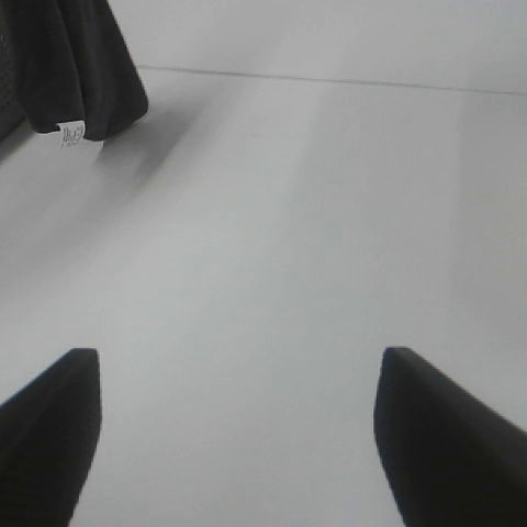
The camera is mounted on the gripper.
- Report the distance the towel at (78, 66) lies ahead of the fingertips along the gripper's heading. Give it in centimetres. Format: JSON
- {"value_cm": 42.5}
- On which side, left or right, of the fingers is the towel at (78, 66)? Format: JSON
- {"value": "left"}
